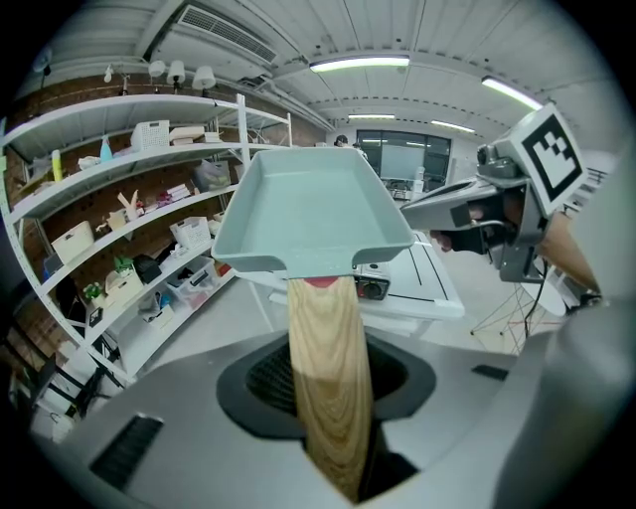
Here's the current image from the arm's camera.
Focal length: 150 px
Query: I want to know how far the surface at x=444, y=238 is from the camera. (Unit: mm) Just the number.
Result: 158
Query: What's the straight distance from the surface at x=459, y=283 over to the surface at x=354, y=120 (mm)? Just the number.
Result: 6022
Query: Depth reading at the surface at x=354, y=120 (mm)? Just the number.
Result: 4355
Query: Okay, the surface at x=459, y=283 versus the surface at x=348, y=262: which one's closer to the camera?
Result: surface at x=348, y=262
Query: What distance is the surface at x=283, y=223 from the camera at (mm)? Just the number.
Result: 153
